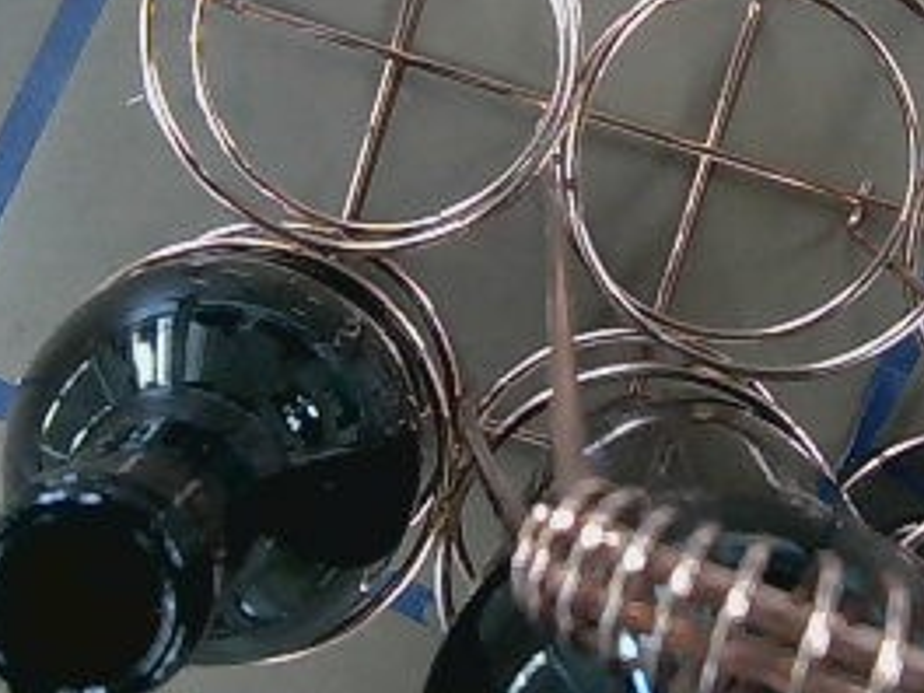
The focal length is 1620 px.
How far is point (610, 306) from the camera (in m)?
0.434
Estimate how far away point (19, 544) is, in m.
0.186
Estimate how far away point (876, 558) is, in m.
0.144
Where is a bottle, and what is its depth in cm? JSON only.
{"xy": [218, 442], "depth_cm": 23.9}
